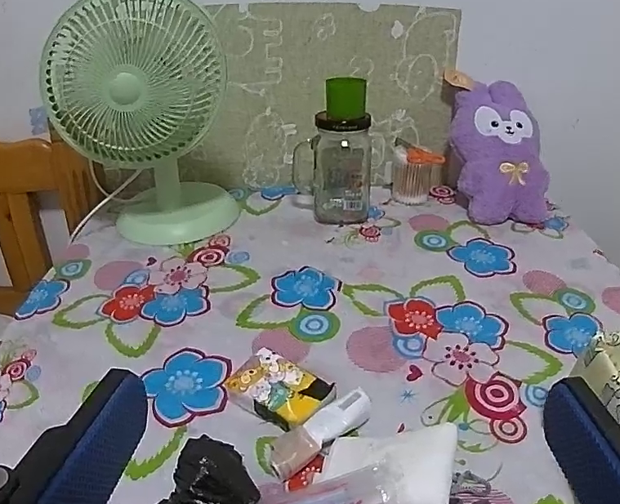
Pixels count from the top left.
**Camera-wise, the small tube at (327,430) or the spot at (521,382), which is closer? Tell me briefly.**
Going with the small tube at (327,430).

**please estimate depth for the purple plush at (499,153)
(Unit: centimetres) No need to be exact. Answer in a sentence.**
The depth is 65 cm.

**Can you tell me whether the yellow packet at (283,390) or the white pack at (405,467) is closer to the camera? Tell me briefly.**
Closer: the white pack

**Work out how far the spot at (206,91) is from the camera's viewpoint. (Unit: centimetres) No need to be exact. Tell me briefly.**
Looks like 52 cm.

